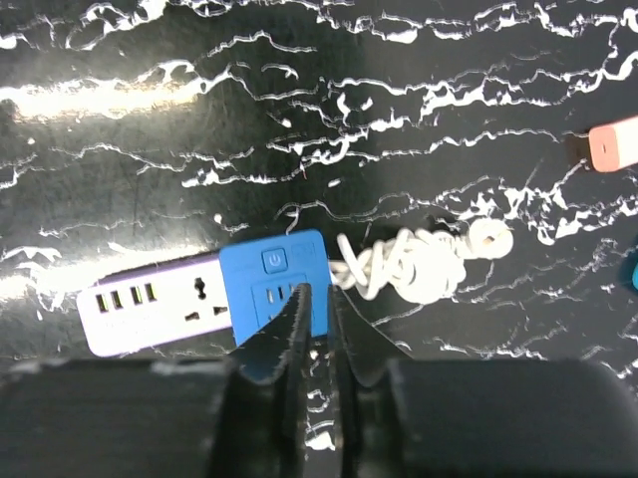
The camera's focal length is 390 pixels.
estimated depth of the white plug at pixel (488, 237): 31 cm
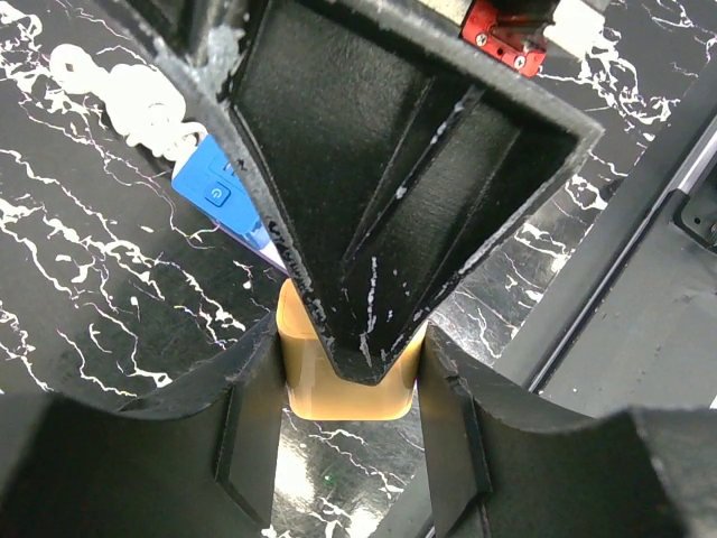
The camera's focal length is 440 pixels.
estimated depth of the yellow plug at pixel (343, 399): 13 cm
